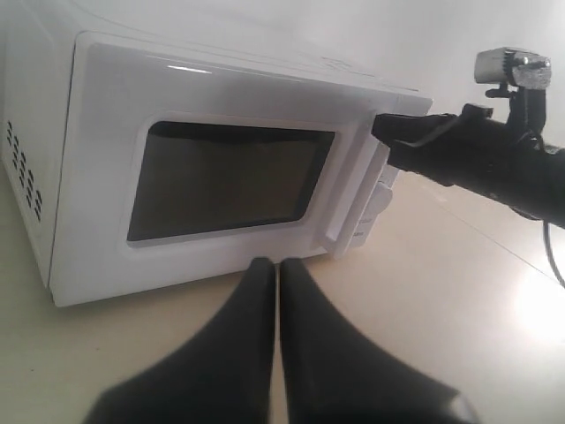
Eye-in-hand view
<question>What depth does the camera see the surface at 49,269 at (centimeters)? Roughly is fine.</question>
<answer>40 centimeters, roughly.</answer>
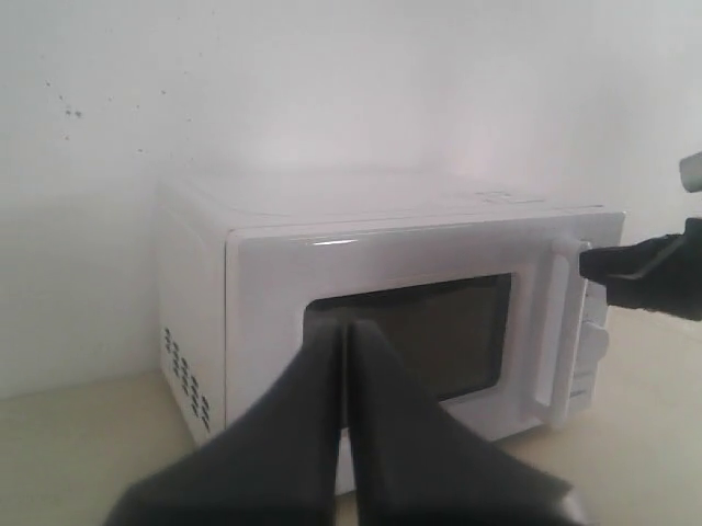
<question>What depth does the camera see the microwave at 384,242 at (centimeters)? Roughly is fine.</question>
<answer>41 centimeters, roughly.</answer>
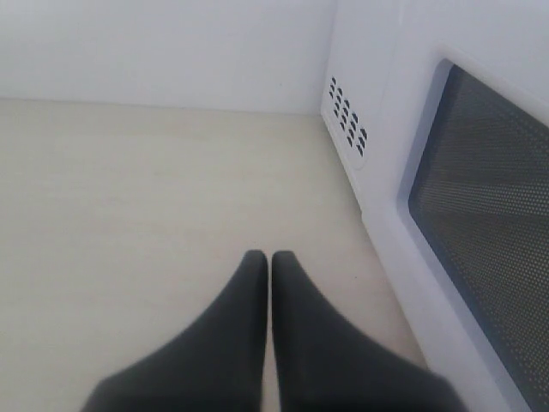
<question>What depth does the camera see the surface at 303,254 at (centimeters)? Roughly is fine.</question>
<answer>41 centimeters, roughly.</answer>
